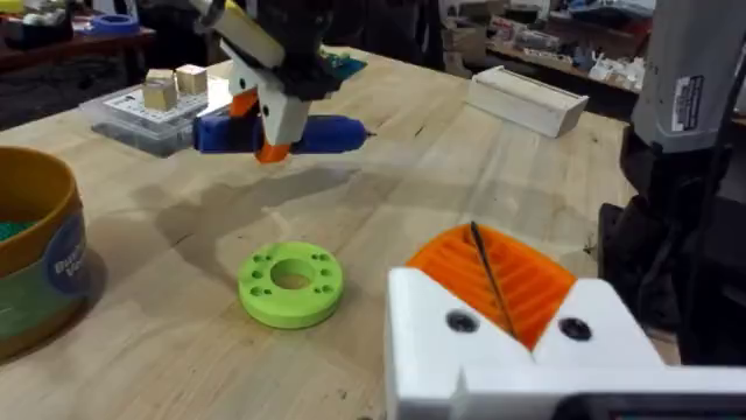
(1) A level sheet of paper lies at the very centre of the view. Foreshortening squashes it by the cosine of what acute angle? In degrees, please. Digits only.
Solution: 55
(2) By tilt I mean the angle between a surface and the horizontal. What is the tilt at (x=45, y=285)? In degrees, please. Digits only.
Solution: 82
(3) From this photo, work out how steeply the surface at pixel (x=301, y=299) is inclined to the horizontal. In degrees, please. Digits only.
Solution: 4
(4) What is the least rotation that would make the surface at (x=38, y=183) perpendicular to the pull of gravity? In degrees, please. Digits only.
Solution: 82
